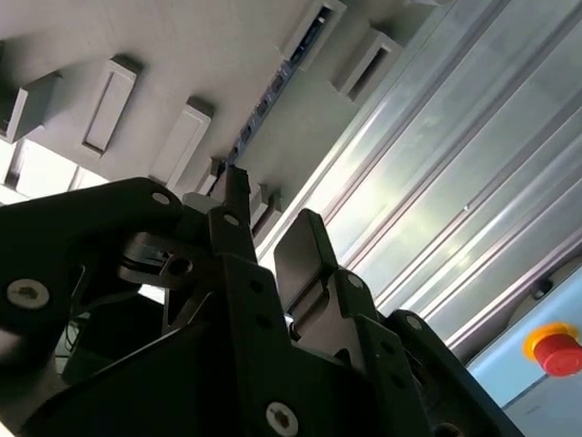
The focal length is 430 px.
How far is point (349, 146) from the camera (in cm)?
27.1
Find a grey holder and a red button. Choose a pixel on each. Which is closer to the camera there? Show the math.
Grey holder: at (10, 113), depth: about 24.3 cm
Red button: at (558, 352), depth: about 28.6 cm
Depths: 24.3 < 28.6
Closer: grey holder
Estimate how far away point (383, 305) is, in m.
0.338
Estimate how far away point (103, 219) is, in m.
0.095
